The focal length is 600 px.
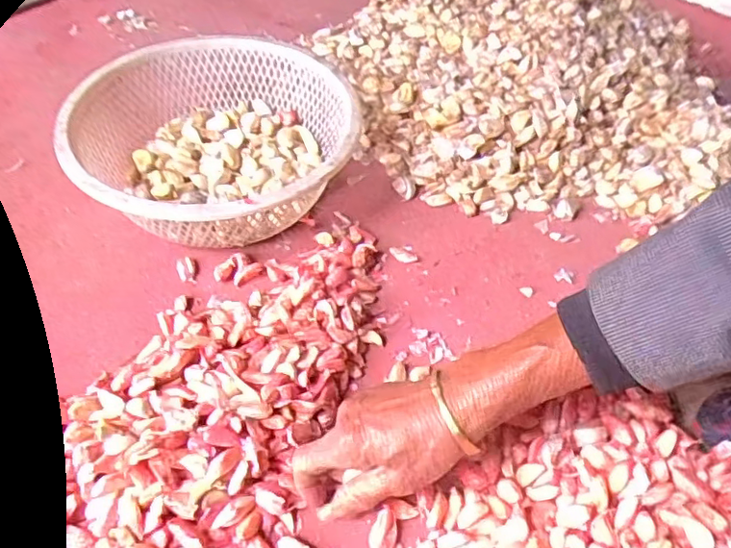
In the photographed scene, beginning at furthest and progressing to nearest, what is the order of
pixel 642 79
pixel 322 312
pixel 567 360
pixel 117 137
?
1. pixel 642 79
2. pixel 117 137
3. pixel 322 312
4. pixel 567 360

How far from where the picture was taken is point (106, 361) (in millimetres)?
504

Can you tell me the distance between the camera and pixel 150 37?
85.6 centimetres

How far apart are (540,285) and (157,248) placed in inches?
14.68

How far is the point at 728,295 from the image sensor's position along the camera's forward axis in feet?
0.990

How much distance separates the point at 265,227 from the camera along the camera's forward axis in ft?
1.851

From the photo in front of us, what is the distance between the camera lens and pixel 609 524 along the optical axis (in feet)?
1.237

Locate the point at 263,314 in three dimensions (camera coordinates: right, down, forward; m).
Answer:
(-0.090, 0.036, 0.522)

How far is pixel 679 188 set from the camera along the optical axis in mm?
627

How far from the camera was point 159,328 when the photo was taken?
0.529 metres

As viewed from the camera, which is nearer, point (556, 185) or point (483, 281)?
point (483, 281)

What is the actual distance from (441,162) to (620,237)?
0.663ft

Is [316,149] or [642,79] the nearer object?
[316,149]

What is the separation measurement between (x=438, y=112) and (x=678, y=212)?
27.4 centimetres

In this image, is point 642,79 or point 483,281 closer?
point 483,281

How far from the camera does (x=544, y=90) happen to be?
671 millimetres

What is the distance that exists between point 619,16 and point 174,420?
779 millimetres

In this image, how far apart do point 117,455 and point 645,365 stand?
0.347 m

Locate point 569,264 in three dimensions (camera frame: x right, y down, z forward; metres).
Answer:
(0.201, -0.009, 0.585)

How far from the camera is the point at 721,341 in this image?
310 millimetres

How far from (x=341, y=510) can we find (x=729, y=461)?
0.263m

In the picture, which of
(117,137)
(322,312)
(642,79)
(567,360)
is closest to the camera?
(567,360)

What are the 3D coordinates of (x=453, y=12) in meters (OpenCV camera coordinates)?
(0.118, -0.352, 0.799)
